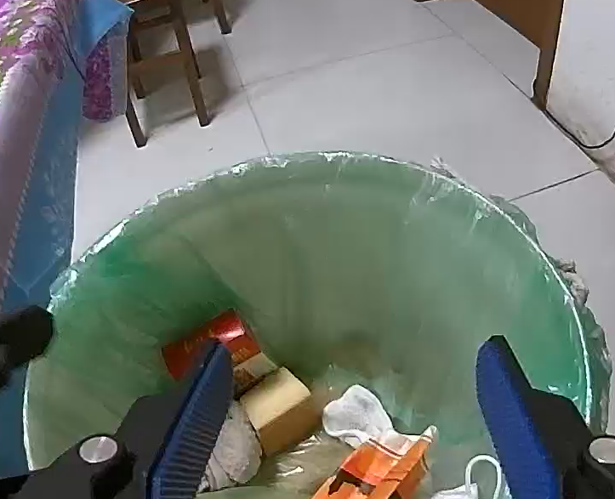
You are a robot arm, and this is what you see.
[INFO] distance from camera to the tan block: 320 mm
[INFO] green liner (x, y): (355, 229)
